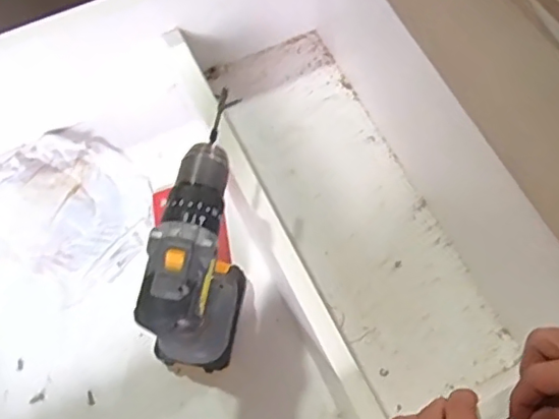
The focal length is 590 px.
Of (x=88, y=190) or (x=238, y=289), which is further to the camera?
(x=88, y=190)

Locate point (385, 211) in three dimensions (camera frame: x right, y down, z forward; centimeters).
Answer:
(12.4, 0.2, 69.6)

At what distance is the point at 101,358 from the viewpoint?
0.629 metres

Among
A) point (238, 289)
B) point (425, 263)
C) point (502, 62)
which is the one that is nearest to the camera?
point (502, 62)

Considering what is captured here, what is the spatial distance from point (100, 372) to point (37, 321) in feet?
0.295

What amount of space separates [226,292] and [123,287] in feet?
0.422

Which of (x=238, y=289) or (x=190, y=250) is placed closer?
(x=190, y=250)

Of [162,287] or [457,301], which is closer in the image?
[162,287]

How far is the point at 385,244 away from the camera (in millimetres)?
692

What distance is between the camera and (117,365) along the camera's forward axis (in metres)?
0.628

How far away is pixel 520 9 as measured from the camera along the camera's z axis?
0.589 metres

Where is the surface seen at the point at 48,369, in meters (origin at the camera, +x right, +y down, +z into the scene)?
(-0.242, 0.168, 0.621)

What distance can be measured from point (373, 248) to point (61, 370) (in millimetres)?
367

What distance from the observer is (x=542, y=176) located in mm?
520

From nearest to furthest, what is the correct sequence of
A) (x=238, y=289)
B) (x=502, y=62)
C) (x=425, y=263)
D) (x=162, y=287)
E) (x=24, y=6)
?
(x=162, y=287)
(x=502, y=62)
(x=238, y=289)
(x=425, y=263)
(x=24, y=6)

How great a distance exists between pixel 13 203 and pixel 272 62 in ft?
1.180

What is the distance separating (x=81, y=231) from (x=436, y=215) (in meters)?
0.406

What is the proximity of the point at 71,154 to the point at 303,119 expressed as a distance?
283mm

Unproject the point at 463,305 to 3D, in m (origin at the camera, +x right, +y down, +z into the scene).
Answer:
(0.206, 0.108, 0.664)

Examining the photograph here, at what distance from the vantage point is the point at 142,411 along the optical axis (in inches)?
24.08

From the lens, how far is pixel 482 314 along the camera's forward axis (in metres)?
0.657

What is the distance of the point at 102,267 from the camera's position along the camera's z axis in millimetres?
658

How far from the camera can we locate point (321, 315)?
1.816 ft
